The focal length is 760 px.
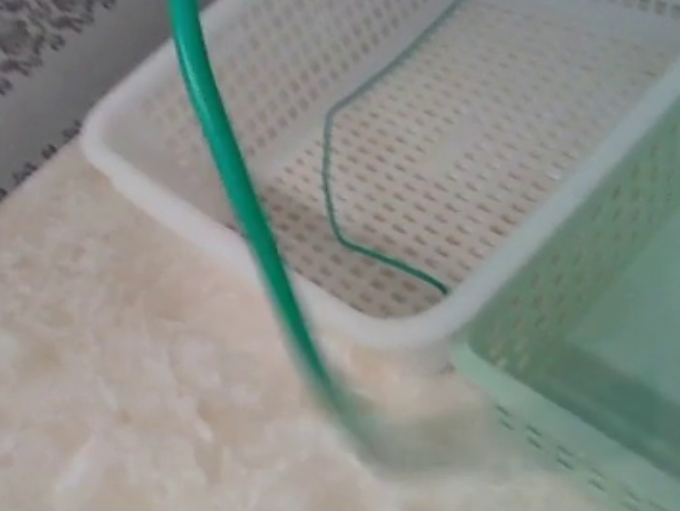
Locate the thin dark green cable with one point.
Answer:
[218, 137]

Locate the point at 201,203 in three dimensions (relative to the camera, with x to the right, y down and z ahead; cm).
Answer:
(-9.1, -3.4, 48.8)

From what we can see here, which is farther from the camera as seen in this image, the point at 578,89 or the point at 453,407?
the point at 578,89

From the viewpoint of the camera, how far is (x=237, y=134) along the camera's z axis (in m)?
0.496

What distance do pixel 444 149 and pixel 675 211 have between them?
0.445 ft

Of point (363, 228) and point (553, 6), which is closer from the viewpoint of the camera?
point (363, 228)

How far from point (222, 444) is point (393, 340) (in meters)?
0.150

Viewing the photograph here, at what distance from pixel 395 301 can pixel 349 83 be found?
0.619 ft

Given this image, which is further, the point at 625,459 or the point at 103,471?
the point at 103,471

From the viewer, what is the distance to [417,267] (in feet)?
1.432

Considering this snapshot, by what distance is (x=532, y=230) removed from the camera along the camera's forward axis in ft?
1.020

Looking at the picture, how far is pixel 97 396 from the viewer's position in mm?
437

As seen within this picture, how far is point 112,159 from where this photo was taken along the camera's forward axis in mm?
398

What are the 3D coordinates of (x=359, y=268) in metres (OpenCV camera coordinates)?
(0.010, 0.008, 0.446)

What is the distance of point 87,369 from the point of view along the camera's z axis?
0.451m

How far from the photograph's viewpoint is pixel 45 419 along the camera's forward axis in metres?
0.434

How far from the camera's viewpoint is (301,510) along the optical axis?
1.206 feet

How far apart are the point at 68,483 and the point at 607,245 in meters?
0.307
